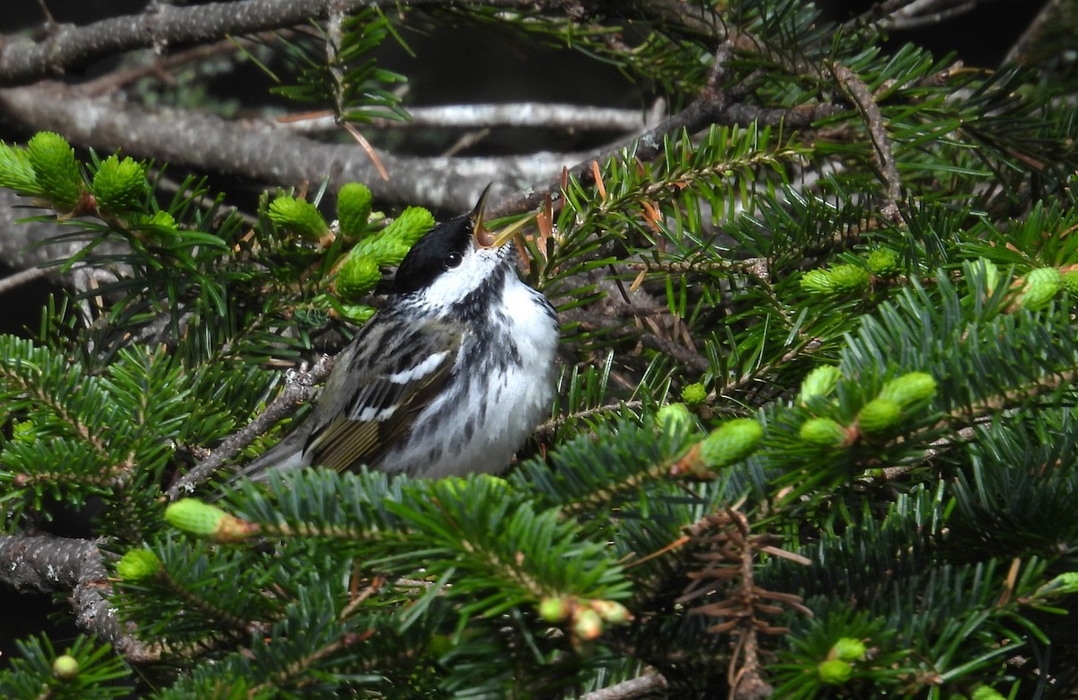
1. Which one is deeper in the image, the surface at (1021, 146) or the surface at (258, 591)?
the surface at (1021, 146)
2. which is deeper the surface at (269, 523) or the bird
the bird
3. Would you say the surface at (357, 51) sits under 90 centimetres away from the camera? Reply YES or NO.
YES
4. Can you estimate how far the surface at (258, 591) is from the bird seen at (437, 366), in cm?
roughly 14.9 centimetres
